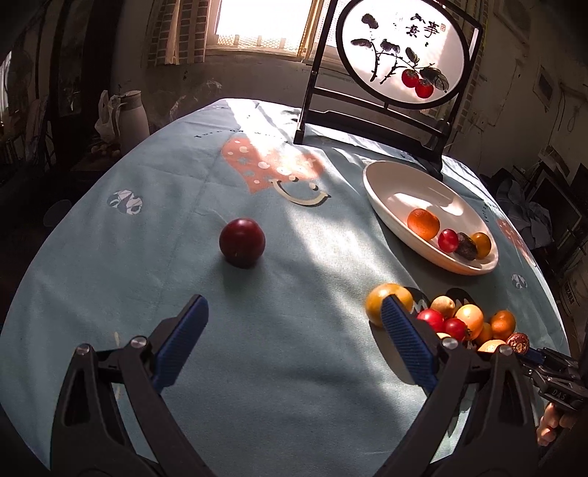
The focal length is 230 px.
What's the front-to-back distance from the point at (182, 150) to the point at (216, 63), relative to the camera?
A. 0.532 m
B. 0.789 m
A
Which is the more distant of the point at (216, 90) and the point at (405, 353)?
A. the point at (216, 90)
B. the point at (405, 353)
A
Looking from the camera, how much further away is the point at (295, 110) than the lone dark red plum at (241, 242)?
A. 1.894 m
B. 0.403 m
C. 0.874 m
B
